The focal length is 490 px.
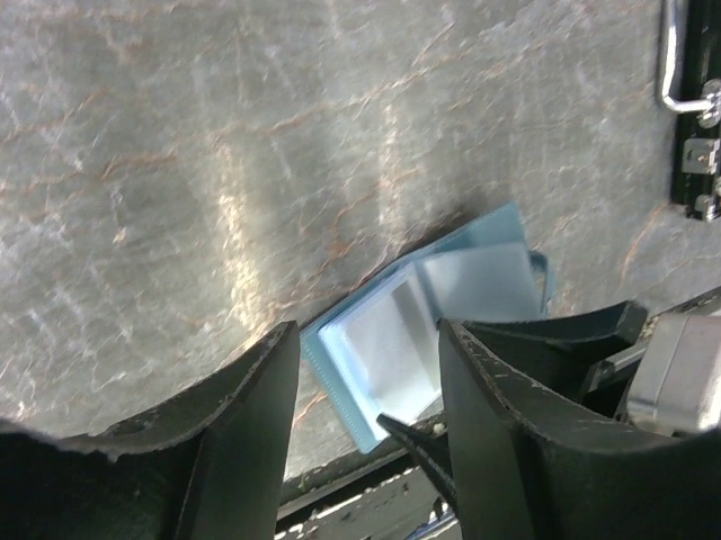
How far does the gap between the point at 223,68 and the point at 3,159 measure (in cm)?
9.1

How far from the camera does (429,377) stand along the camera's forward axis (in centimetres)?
31.2

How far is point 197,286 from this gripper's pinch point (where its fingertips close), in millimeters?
115

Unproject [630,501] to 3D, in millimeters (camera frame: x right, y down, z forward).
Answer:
(25, 22, 44)

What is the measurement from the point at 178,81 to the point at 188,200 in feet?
0.164

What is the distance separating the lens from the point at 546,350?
245 millimetres

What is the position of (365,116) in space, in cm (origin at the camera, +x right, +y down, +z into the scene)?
(0.3, -8.0, 25.5)

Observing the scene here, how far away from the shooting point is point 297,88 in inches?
9.16

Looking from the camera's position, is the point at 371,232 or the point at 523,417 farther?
the point at 371,232

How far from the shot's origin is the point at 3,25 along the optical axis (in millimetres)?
173

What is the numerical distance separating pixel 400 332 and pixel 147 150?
16.5cm

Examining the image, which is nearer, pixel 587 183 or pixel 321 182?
pixel 321 182

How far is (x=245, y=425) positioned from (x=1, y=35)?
17.6cm

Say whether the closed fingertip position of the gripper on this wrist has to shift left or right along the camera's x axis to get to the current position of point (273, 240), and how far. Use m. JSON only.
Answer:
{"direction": "left", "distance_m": 0.046}

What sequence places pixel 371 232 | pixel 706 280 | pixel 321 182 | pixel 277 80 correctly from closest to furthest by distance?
pixel 277 80
pixel 321 182
pixel 371 232
pixel 706 280

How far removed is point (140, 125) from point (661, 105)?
0.395 metres

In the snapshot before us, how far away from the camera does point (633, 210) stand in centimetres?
40.9

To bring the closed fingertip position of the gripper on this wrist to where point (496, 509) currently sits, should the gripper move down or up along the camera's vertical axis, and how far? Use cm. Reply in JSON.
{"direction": "down", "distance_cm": 2.1}

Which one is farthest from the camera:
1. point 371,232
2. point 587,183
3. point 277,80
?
point 587,183

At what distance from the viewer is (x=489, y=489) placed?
8.4 cm

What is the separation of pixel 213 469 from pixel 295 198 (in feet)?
0.624

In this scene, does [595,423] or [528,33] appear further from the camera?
[528,33]

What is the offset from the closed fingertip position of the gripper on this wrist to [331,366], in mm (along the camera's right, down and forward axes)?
(-19, 36, 131)

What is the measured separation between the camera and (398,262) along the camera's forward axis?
0.287 metres

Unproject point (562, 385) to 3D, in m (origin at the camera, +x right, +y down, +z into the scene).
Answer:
(0.106, 0.061, 0.252)

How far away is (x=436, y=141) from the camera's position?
28.2 centimetres

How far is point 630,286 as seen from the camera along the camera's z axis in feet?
1.437
